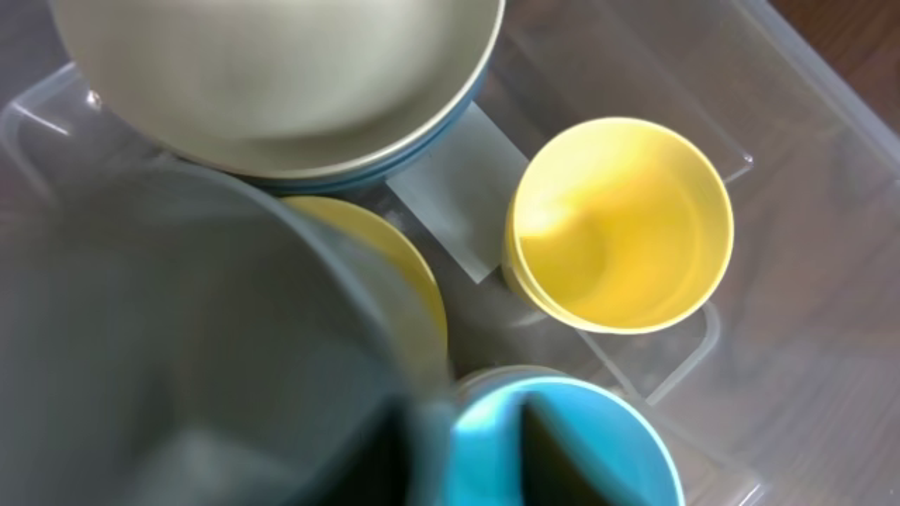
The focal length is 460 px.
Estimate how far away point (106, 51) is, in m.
0.168
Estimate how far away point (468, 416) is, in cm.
13.1
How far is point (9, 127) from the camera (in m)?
0.248
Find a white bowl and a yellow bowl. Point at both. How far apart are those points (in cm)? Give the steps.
White bowl: pixel (286, 89), depth ≈ 23.3 cm
Yellow bowl: pixel (620, 238), depth ≈ 22.1 cm
Gap across the image ≈ 18.4 cm
Depth gap = 23.3 - 22.1 = 1.2 cm
Total distance = sqrt(gap across the image^2 + depth gap^2) = sqrt(18.4^2 + 1.2^2) = 18.4 cm
